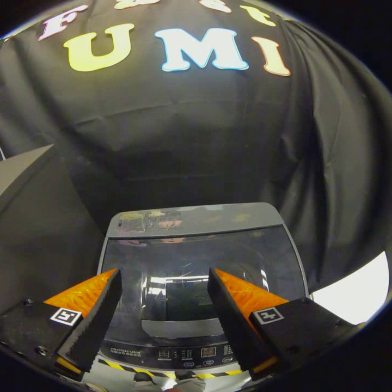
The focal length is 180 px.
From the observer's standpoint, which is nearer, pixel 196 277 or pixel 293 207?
pixel 196 277

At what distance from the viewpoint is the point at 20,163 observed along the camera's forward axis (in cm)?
16.1

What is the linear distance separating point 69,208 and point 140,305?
0.226 metres

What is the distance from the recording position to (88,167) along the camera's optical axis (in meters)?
0.732

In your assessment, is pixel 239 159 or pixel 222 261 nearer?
pixel 222 261

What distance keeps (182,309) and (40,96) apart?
1015mm

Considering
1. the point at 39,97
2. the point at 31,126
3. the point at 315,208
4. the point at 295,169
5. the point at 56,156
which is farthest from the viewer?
the point at 295,169

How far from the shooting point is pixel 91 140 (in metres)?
0.660

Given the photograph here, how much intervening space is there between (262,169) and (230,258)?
72.1cm

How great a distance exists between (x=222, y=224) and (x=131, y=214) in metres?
0.201

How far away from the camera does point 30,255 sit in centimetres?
14.1

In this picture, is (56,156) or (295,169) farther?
(295,169)

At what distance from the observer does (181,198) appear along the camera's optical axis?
35.80 inches

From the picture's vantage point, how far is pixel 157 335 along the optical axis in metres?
0.187

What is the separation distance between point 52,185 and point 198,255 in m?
0.285

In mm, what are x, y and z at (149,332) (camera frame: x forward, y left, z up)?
(192, 61, -243)

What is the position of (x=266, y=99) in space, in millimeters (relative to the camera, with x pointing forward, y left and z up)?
(660, -343, 501)

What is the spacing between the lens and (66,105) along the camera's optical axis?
527 mm

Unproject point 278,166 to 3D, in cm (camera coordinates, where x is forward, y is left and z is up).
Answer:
(95.3, -48.6, 19.9)

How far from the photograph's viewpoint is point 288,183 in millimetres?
1002

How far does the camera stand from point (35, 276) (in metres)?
0.138

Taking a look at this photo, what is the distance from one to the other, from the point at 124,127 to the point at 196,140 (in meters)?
0.309

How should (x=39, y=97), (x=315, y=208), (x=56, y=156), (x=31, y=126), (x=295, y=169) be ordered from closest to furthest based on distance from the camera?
(x=56, y=156) → (x=39, y=97) → (x=31, y=126) → (x=315, y=208) → (x=295, y=169)
